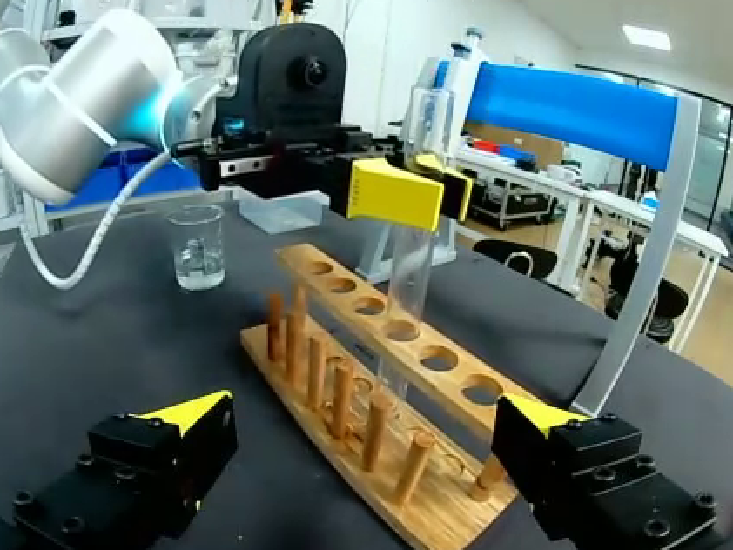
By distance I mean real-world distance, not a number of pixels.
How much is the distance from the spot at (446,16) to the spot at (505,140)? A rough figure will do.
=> roughly 1.31 meters
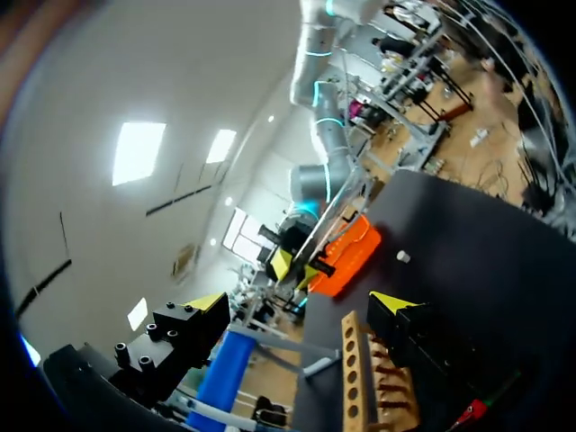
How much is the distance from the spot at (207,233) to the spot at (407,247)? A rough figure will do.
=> roughly 4.69 meters
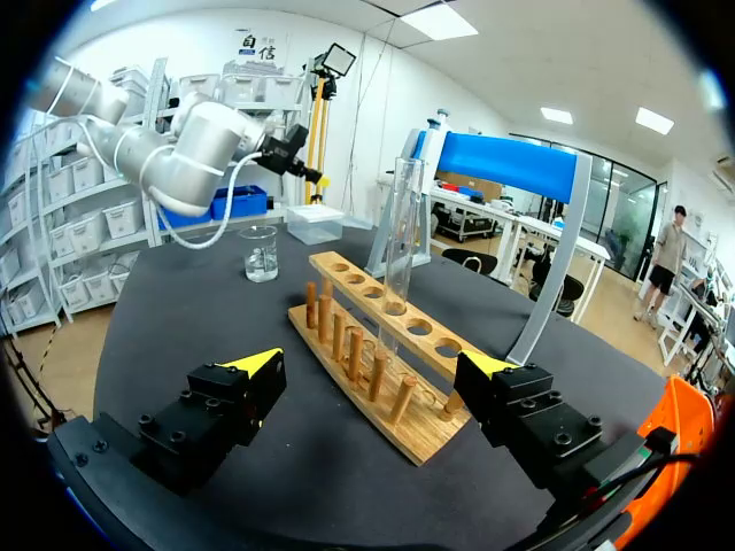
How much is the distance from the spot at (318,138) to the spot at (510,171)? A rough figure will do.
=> roughly 2.25 meters
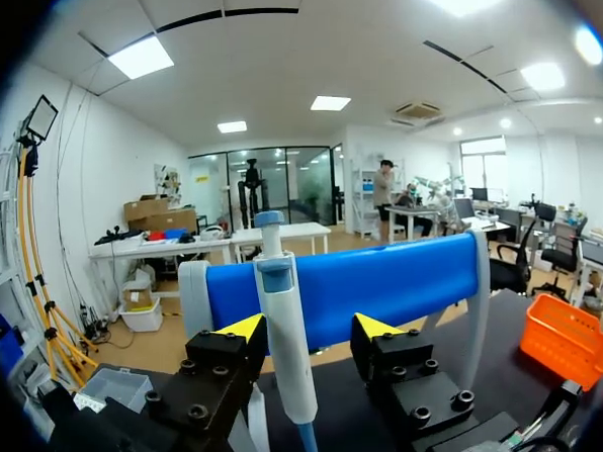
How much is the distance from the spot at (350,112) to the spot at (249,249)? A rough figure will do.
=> roughly 3.20 meters
